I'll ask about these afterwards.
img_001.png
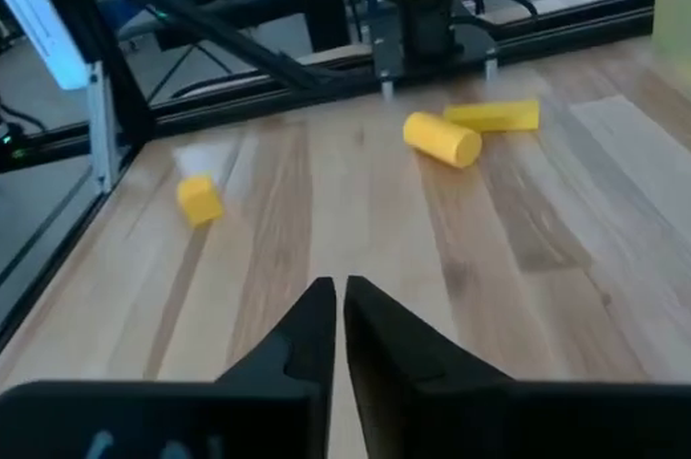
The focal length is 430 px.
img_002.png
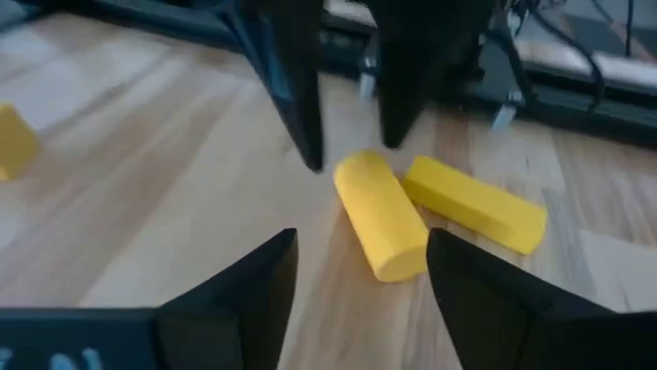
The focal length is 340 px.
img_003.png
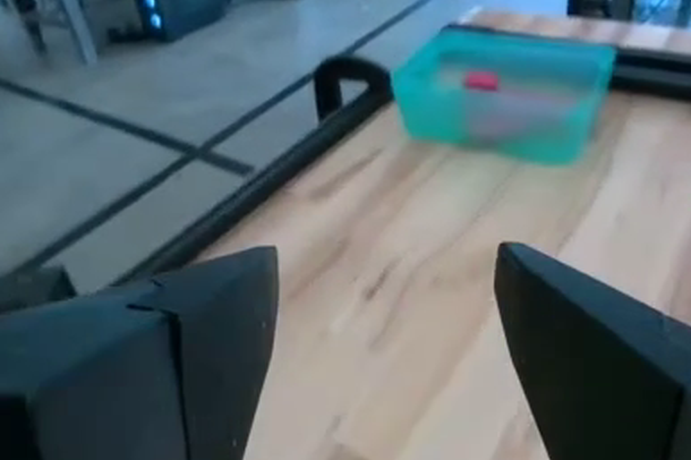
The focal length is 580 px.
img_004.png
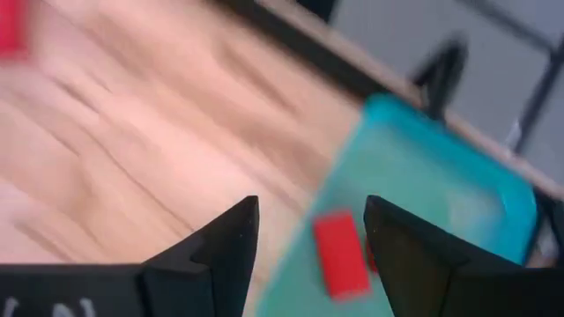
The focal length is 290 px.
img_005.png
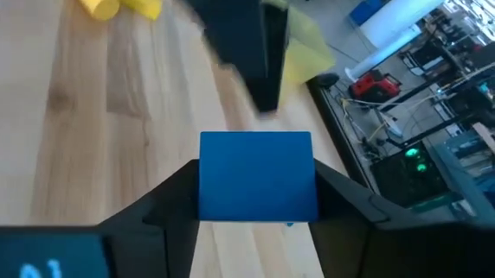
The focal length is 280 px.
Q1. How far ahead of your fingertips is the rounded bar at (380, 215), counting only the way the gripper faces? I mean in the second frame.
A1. about 1.3 inches

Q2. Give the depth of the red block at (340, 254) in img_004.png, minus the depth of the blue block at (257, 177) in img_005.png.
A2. 4.9 inches

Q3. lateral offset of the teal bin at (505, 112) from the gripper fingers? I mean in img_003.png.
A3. right 5.7 inches

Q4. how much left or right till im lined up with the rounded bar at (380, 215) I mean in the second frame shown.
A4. right 0.4 inches

